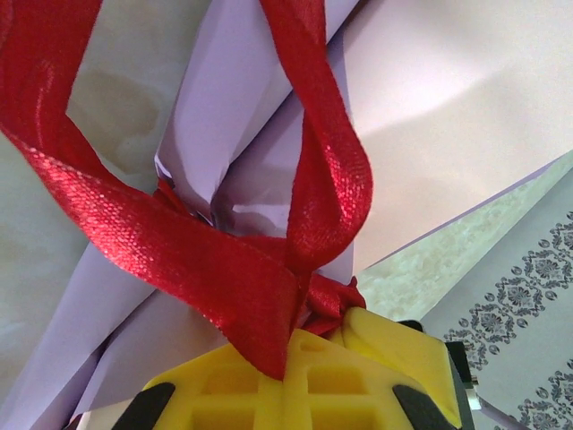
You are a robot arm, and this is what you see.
The camera is separated from the spot at 430,417 by 0.055 m.
Ranking the spot at 338,386 and the spot at 54,253 by depth, the farther comes out as the spot at 54,253.
Looking through the camera, the spot at 409,311 is about 0.490 m away.
The range from the camera to the spot at 300,188 is 0.072 m.
Judging by eye, the spot at 128,167 is 0.118 m from the camera.
The spot at 19,29 appears at a camera distance of 0.075 m.
